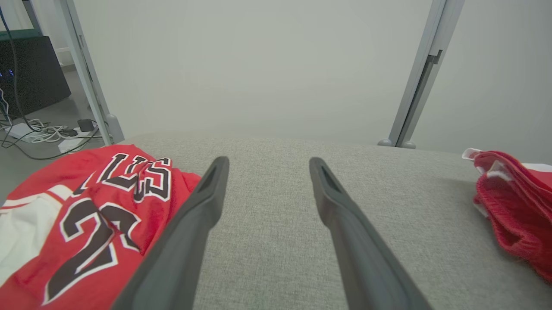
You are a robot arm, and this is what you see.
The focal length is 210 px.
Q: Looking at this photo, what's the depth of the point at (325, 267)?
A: approx. 172mm
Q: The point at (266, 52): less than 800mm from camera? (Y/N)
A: Y
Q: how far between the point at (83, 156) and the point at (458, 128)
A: approx. 829mm
